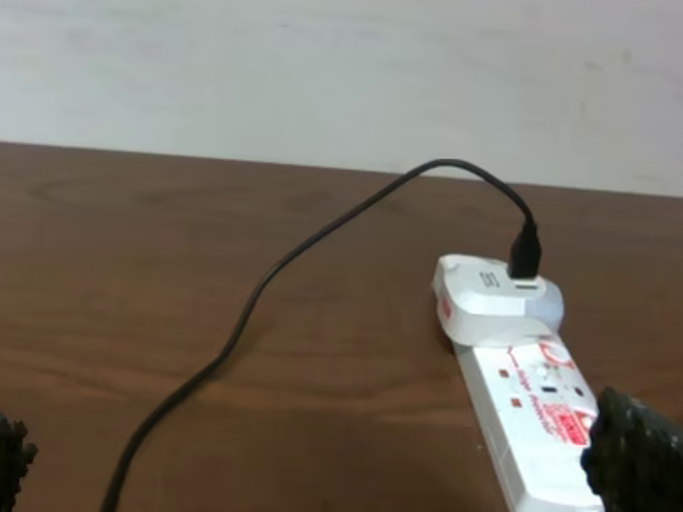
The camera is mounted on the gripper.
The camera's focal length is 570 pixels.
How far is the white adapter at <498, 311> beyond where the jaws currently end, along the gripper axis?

213 mm along the approach axis.

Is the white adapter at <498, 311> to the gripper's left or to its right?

For the white adapter at <498, 311>, it's right.

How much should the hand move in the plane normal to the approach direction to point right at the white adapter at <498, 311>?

Move the gripper 120 mm to the right and 98 mm down.

